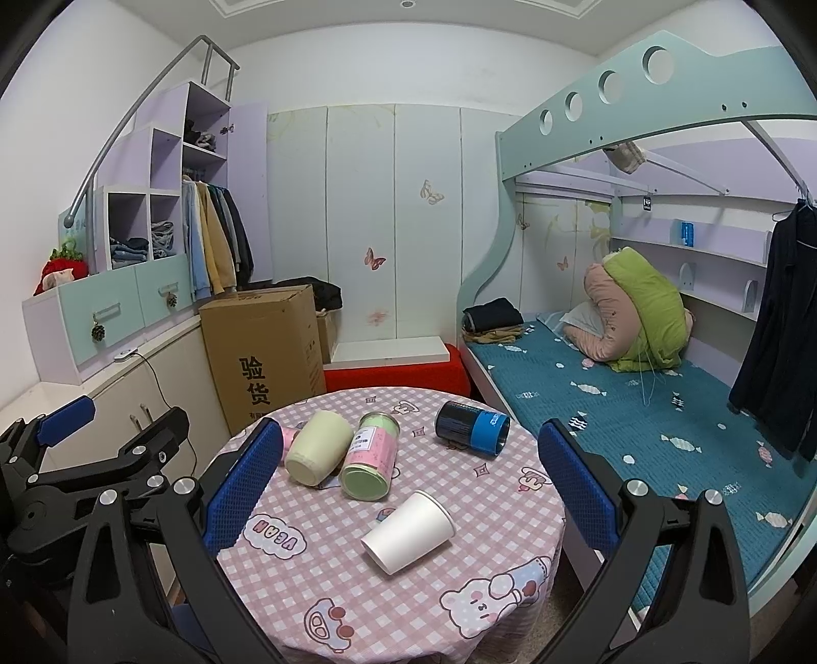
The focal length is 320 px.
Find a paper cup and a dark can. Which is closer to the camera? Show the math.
Paper cup: at (408, 531), depth ≈ 28.2 cm
Dark can: at (472, 426), depth ≈ 46.4 cm
Compare the depths: 28.2 < 46.4
Answer: paper cup
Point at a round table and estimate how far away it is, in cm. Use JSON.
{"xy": [408, 587], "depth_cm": 25.8}
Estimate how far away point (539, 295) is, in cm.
195.5
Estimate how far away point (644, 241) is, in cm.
146.2
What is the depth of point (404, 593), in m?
0.250
